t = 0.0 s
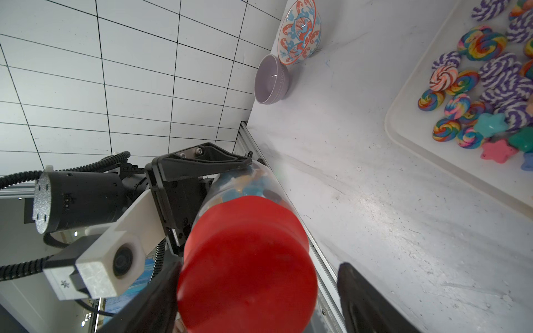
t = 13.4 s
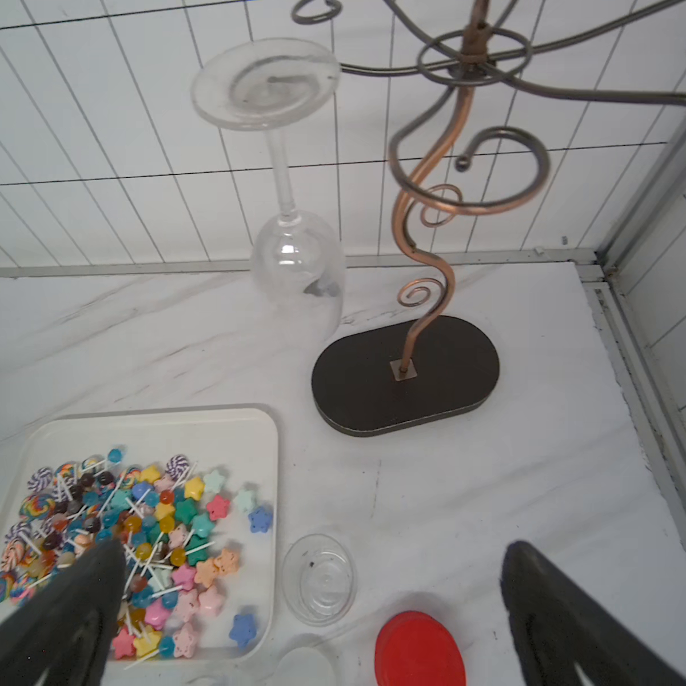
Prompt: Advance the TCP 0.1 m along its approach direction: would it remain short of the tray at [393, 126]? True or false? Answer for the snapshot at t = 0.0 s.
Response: True.

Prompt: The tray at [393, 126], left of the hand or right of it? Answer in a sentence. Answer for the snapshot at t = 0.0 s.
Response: Aligning the TCP with the tray at [393, 126] requires a shift to the right.

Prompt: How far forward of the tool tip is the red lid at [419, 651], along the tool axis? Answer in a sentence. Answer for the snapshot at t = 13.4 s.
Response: Counting only the direction the gripper points, the red lid at [419, 651] is ahead of the jaw tips by 0.111 m.

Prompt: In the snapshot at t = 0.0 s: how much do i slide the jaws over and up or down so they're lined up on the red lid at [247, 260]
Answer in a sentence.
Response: The gripper is lined up with the red lid at [247, 260] once it moves 0.005 m left and 0.023 m up.

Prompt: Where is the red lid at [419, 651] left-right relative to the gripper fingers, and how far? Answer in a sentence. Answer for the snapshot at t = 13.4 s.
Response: The horizontal offset in the image from the tool tip to the red lid at [419, 651] is 0.086 m right.

